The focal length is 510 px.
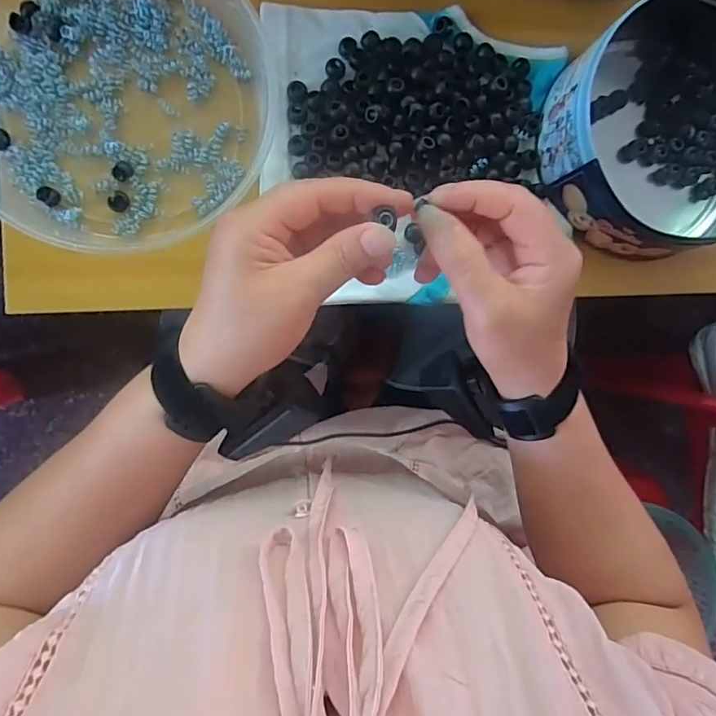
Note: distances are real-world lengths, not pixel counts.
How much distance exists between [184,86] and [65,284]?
0.189 meters

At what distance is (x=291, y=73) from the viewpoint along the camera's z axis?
39.4 centimetres

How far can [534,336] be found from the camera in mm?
280

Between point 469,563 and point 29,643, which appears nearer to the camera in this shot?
point 29,643

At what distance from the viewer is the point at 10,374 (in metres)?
0.854

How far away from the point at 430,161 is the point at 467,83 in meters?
0.071

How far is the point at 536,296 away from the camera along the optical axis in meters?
0.268

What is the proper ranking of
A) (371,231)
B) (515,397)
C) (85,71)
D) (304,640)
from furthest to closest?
(85,71) > (515,397) > (371,231) > (304,640)

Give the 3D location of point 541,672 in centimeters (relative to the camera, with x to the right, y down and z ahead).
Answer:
(8.2, 13.9, 23.0)

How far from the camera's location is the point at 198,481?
1.446ft

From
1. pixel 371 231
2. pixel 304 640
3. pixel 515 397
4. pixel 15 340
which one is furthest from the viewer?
pixel 15 340

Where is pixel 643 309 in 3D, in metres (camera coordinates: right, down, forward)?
(0.422, -0.072, 0.739)

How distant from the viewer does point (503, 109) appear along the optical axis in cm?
39.8

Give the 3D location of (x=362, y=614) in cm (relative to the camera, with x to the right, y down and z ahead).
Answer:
(0.2, 11.3, 23.0)

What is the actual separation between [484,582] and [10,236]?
40.6cm

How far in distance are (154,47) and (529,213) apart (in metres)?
0.314

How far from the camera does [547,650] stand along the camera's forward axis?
0.240 m

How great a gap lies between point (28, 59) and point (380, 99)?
260 millimetres

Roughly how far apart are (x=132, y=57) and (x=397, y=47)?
202mm

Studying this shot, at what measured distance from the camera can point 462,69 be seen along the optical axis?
402 millimetres

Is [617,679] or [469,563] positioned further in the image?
[469,563]

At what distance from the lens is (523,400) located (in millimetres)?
312

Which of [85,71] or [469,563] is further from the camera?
[85,71]
